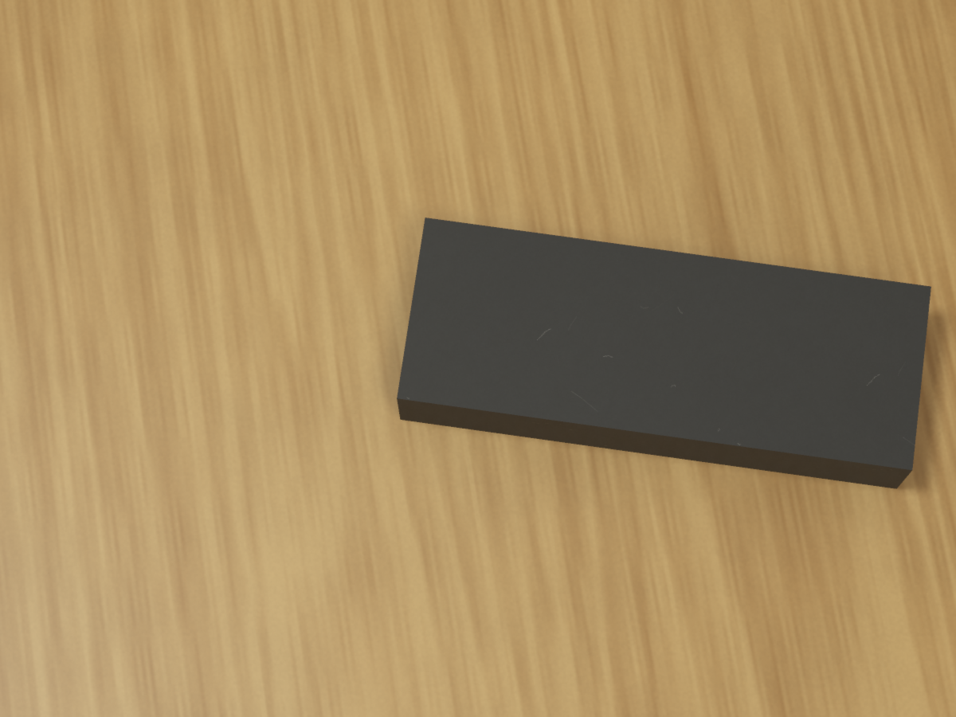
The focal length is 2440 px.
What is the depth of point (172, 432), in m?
0.455
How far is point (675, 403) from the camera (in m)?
0.438
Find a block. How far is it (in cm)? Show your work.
Position in the image: (665, 353)
Edge pixels: (410, 319), (920, 388)
Size in pixels = sqrt((920 - 410)**2 + (388 - 319)**2) = 515 px
Actual size ~ 9.3 cm
Distance from the camera = focal length * actual size / size in pixels = 2440 * 9.3 / 515 = 44.1 cm
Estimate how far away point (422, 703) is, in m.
0.443
